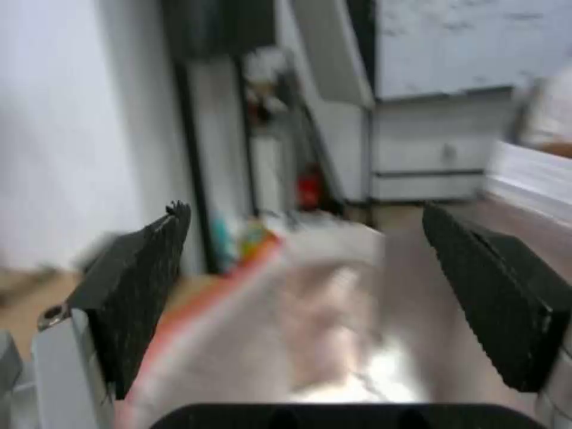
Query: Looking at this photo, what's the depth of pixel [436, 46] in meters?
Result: 2.27 m
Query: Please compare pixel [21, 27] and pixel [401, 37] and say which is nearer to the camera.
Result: pixel [21, 27]
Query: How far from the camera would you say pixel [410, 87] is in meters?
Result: 2.37 m
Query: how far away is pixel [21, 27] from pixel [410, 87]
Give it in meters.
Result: 2.41 m
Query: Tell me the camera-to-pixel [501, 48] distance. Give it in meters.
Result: 2.22 m
